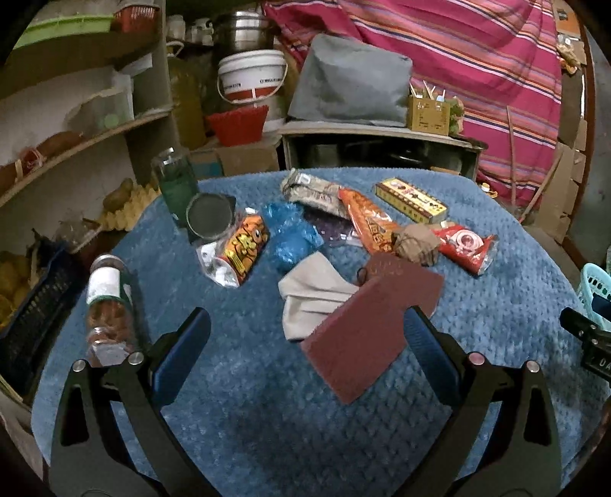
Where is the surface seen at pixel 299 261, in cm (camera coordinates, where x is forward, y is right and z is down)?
(23.5, -0.6, 1.8)

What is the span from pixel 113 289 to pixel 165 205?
288 mm

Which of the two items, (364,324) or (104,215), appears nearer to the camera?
(364,324)

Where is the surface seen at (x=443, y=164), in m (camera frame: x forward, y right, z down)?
(0.802, 0.558, -0.319)

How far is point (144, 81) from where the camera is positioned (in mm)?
518

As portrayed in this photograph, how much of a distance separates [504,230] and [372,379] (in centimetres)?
32.7

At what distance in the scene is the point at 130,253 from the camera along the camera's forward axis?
0.987 ft

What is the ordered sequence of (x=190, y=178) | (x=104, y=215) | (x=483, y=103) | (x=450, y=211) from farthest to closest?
(x=483, y=103) > (x=104, y=215) > (x=450, y=211) > (x=190, y=178)

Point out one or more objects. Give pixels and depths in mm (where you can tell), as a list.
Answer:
- yellow box (411, 201): 333 mm
- orange snack bag (366, 226): 287 mm
- brown paper ball (416, 240): 229 mm
- small orange packet (240, 252): 251 mm
- glass jar (109, 306)

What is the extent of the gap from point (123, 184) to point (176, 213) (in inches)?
23.67

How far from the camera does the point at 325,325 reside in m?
0.152

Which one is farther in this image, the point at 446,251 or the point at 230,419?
the point at 446,251

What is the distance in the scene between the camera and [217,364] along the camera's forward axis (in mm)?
169

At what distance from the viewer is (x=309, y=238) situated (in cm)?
25.2

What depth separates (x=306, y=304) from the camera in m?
0.194

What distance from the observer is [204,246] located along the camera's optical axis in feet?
0.810

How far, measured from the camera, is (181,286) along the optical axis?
24.5cm

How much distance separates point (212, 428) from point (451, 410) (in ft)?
0.582
